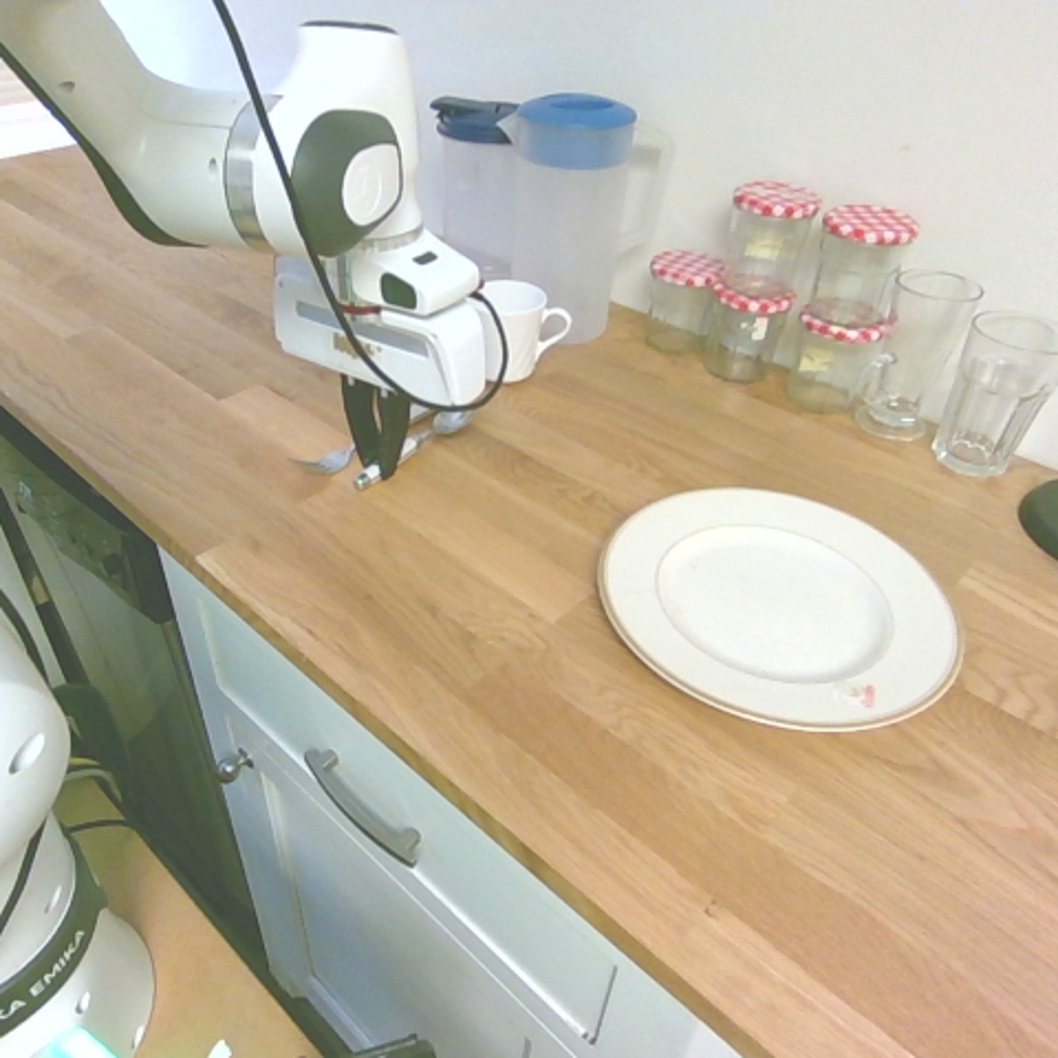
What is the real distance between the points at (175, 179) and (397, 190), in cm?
13.7
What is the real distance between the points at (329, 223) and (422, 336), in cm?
14.1
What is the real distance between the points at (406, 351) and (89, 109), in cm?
26.1
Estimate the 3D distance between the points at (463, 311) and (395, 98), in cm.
14.7
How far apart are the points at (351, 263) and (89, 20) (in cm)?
21.5
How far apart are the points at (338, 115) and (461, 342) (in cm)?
17.9
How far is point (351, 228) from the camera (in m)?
0.53
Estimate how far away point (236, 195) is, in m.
0.51
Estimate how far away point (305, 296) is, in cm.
69.7
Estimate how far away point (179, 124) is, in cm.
52.0
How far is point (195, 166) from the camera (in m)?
0.52
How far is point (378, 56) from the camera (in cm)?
54.5
